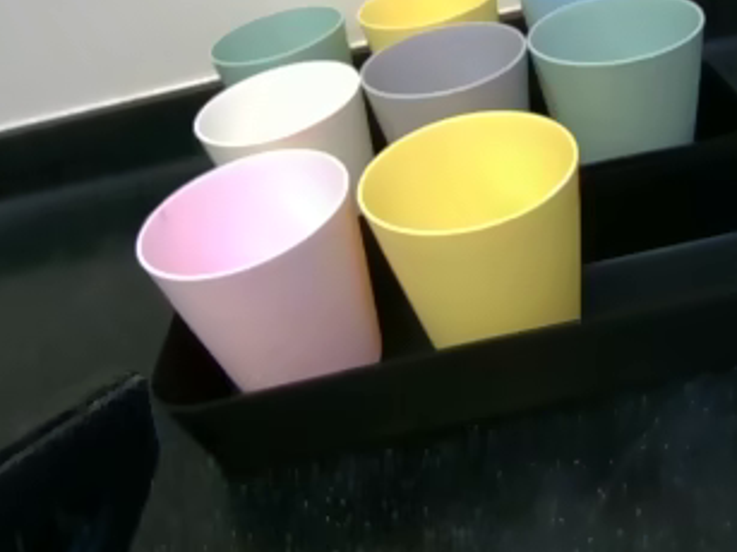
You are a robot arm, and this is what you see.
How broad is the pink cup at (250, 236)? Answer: about 6.7 centimeters
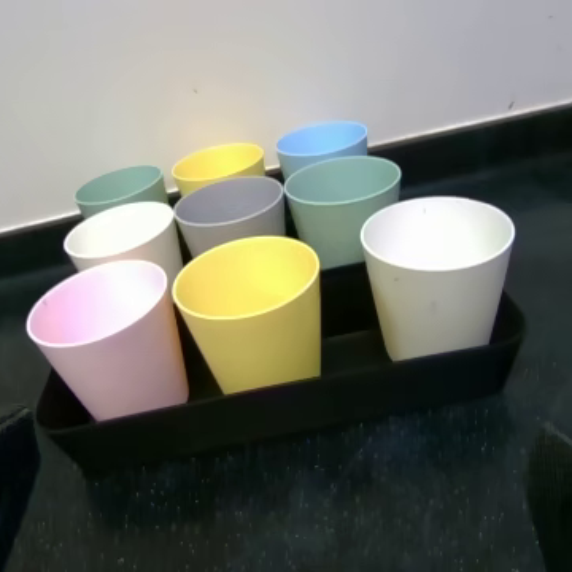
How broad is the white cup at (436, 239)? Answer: about 6.6 centimeters
